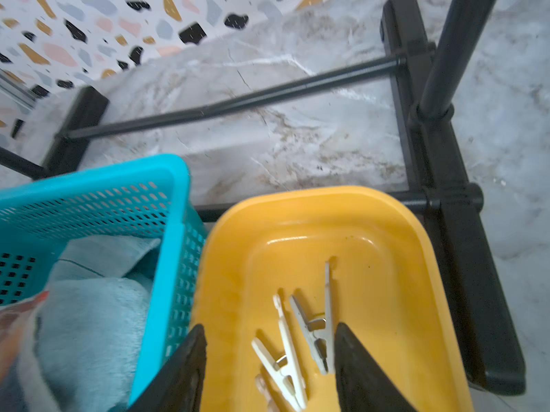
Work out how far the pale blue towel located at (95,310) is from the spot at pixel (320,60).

about 37.7 cm

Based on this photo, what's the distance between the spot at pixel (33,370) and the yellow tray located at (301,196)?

about 23.4 cm

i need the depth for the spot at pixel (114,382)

about 16.2 cm

